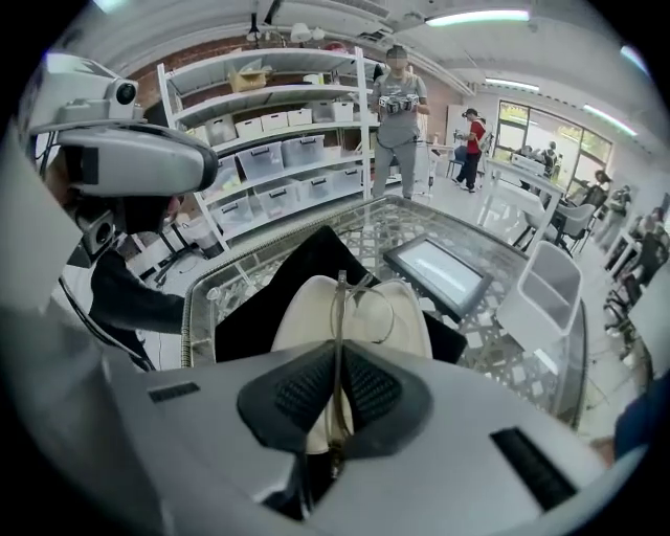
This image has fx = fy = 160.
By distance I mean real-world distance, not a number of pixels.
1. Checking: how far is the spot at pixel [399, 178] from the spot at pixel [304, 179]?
168cm
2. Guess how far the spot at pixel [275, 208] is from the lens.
161cm
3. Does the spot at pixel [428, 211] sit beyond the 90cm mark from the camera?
No
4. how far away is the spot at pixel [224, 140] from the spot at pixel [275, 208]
85cm
